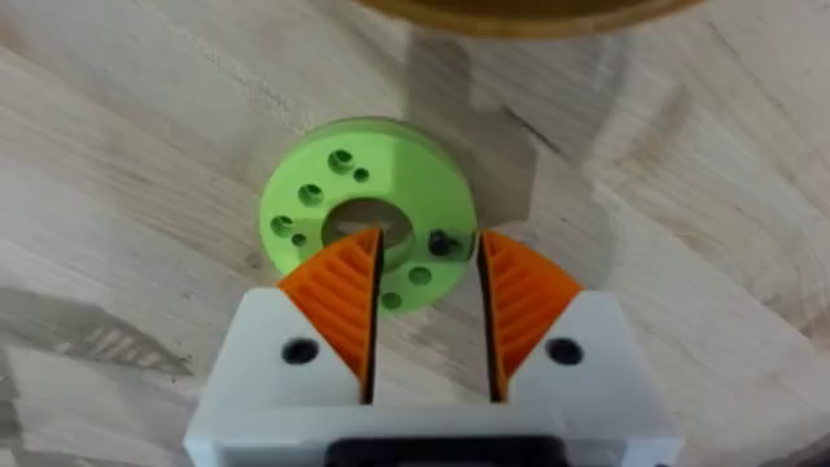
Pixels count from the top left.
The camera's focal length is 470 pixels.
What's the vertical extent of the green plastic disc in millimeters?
I'd say 21 millimetres.

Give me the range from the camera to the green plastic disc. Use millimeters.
The green plastic disc sits about 182 millimetres away.

